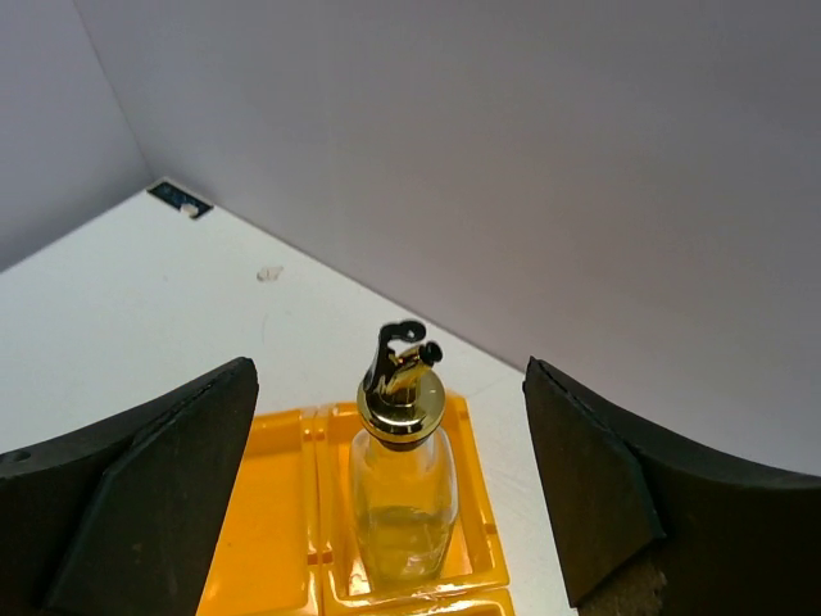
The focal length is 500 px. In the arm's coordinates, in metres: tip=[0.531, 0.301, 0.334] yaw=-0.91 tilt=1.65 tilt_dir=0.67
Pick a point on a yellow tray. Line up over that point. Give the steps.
Yellow tray: pixel (286, 557)
Where the gripper would land: (397, 593)
Error right in the image ~ -0.090 m
Error up in the image ~ 0.044 m
Image right, in the arm's axes = (cos(yaw), sin(yaw)) = (cos(-0.91), sin(-0.91)) = (0.614, -0.790)
Image up, in the arm's axes = (-sin(yaw), cos(yaw)) = (0.790, 0.614)
Move = error right * image right + error up * image up = -0.090 * (0.614, -0.790) + 0.044 * (0.790, 0.614) = (-0.020, 0.098) m
Goal = tip + move = (0.531, 0.301) + (-0.020, 0.098) = (0.511, 0.399) m
Length of the move = sqrt((-0.020)**2 + 0.098**2) = 0.100 m
Lined up to begin with (within 0.02 m)? 0.100 >= 0.02, so no
